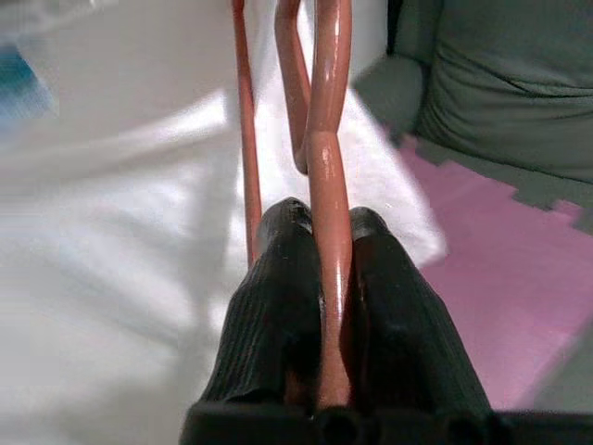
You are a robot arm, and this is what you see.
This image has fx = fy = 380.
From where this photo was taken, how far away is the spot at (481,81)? 777 millimetres
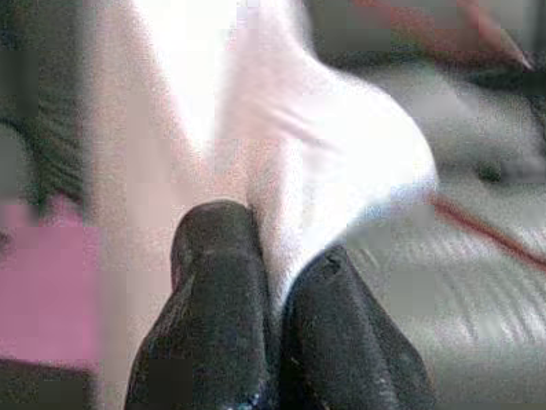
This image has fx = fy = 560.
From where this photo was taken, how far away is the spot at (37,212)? 907 millimetres
